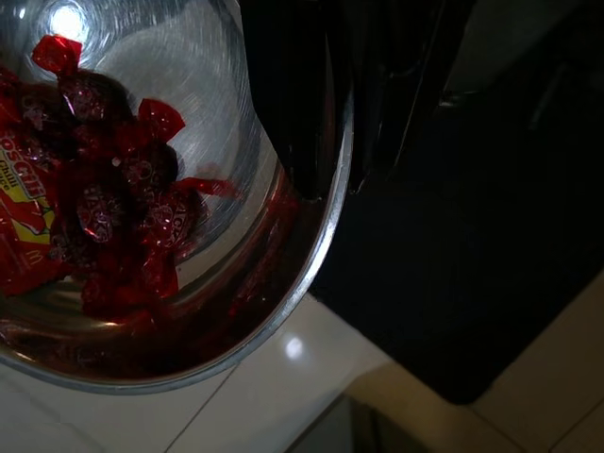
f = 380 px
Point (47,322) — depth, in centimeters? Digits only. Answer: 14.9
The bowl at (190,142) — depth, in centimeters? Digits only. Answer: 14.5
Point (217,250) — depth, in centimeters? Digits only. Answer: 14.6
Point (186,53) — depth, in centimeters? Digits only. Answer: 13.6
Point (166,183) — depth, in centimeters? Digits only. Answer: 15.0
